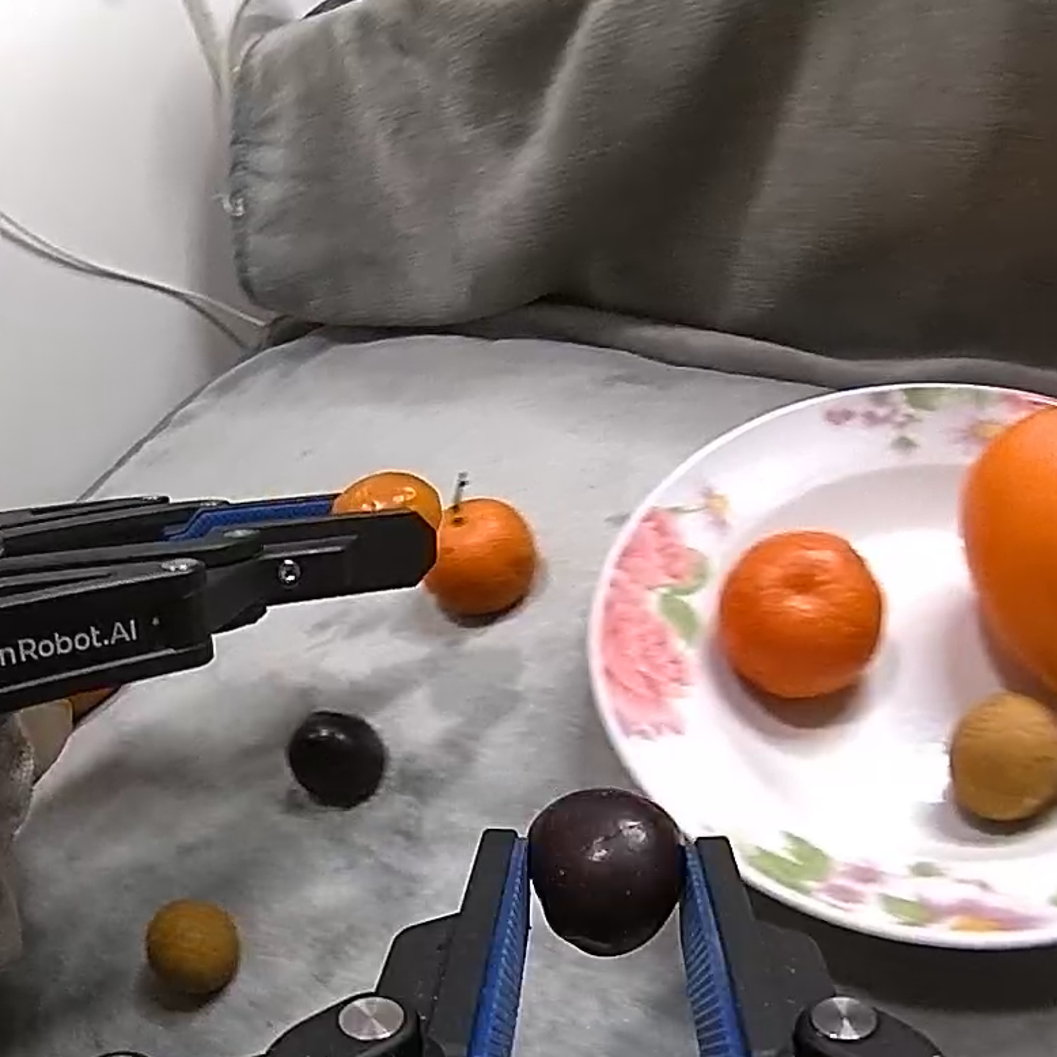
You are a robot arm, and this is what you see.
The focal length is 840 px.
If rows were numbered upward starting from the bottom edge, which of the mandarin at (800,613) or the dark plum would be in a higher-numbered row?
the mandarin
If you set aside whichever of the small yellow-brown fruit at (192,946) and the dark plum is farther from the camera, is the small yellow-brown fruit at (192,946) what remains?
no
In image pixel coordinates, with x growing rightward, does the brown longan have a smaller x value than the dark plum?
no
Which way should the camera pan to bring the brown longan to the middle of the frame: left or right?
right
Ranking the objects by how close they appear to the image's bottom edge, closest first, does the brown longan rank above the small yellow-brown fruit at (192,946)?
no
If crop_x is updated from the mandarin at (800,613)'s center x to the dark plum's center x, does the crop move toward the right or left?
left
